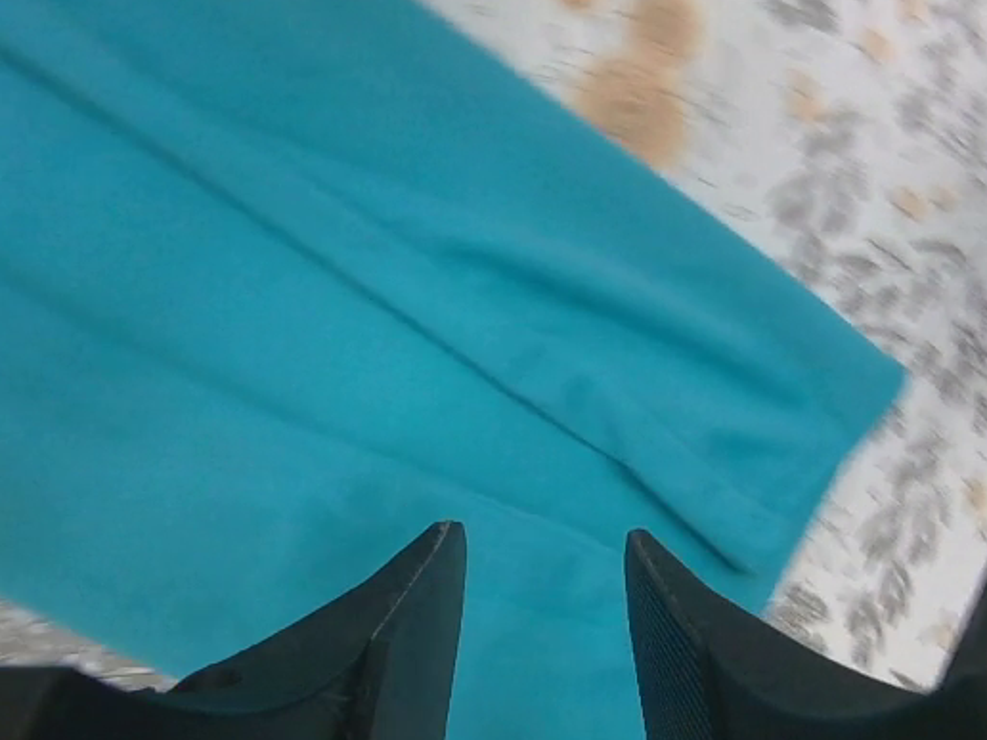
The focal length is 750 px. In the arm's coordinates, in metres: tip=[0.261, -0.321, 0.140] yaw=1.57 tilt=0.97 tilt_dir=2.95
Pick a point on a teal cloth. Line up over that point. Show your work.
Teal cloth: pixel (307, 291)
Spot straight below the gripper: (452, 525)
Error right in the image ≈ -0.050 m
Error up in the image ≈ 0.078 m
Image right, in the arm's axes = (cos(yaw), sin(yaw)) = (cos(1.57), sin(1.57)) = (0.001, 1.000)
Image up, in the arm's axes = (-sin(yaw), cos(yaw)) = (-1.000, 0.001)
Move = error right × image right + error up × image up = -0.050 × (0.001, 1.000) + 0.078 × (-1.000, 0.001) = (-0.078, -0.050) m
Target = tip + move = (0.261, -0.321) + (-0.078, -0.050) = (0.183, -0.371) m
Length of the move = √((-0.078)² + (-0.050)²) = 0.093 m
Lined up already (within 0.02 m)? 0.093 ≥ 0.02, so no
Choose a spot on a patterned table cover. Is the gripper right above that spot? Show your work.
Patterned table cover: pixel (940, 150)
Spot straight below the gripper: (452, 525)
Error right in the image ≈ 0.212 m
Error up in the image ≈ 0.163 m
Image right, in the arm's axes = (cos(yaw), sin(yaw)) = (cos(1.57), sin(1.57)) = (0.001, 1.000)
Image up, in the arm's axes = (-sin(yaw), cos(yaw)) = (-1.000, 0.001)
Move = error right × image right + error up × image up = 0.212 × (0.001, 1.000) + 0.163 × (-1.000, 0.001) = (-0.163, 0.212) m
Target = tip + move = (0.261, -0.321) + (-0.163, 0.212) = (0.098, -0.109) m
Length of the move = √((-0.163)² + 0.212²) = 0.267 m
Lined up (within 0.02 m)? 0.267 ≥ 0.02, so no
